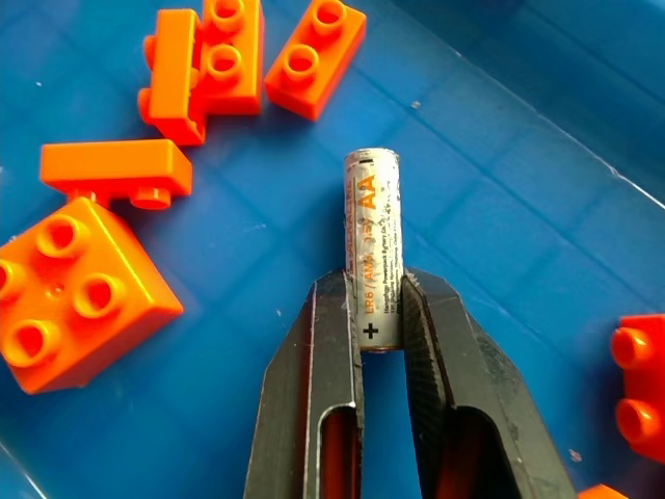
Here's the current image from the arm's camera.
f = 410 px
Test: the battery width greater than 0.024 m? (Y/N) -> N
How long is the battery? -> 0.046 m
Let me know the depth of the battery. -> 0.093 m
